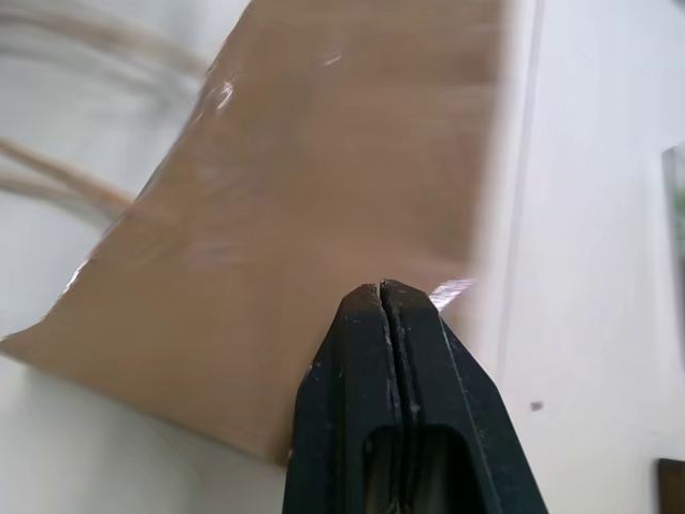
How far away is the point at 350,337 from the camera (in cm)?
6.9

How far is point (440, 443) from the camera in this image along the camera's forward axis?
5.8cm

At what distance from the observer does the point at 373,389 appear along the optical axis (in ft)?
0.202

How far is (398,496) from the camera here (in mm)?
64

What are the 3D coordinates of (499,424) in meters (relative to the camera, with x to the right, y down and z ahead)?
(0.022, 0.024, 0.060)

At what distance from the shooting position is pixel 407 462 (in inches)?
2.41

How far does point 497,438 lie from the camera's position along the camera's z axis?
58 millimetres

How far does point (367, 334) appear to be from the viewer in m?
0.070

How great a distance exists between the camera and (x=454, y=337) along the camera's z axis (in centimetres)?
7.2

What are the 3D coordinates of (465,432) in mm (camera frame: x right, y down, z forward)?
(16, 24, 57)

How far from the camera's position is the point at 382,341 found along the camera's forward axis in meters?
0.069
